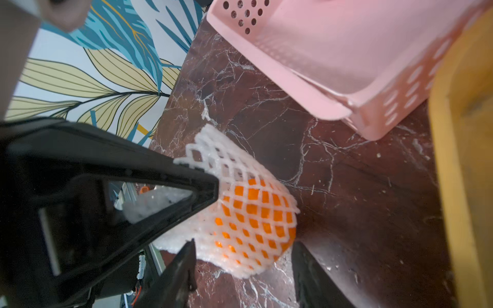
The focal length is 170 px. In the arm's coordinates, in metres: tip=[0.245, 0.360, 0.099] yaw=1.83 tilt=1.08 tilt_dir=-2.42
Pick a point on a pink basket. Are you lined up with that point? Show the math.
Pink basket: pixel (353, 56)
Going straight down, the gripper lands at: (270, 249)
Offset right in the image ~ 0.077 m
Offset up in the image ~ 0.159 m
Image right, in the arm's axes = (cos(yaw), sin(yaw)) = (cos(1.83), sin(1.83)) = (-0.256, 0.967)
Image up, in the arm's axes = (-sin(yaw), cos(yaw)) = (-0.967, -0.256)
Move = offset right * image right + offset up * image up = 0.077 * (-0.256, 0.967) + 0.159 * (-0.967, -0.256) = (-0.173, 0.034) m
Goal = tip + move = (0.245, 0.360) + (-0.173, 0.034) = (0.072, 0.394) m
Distance to move = sqrt((-0.173)**2 + 0.034**2) = 0.176 m
Lined up (within 0.02 m)? 0.176 >= 0.02, so no
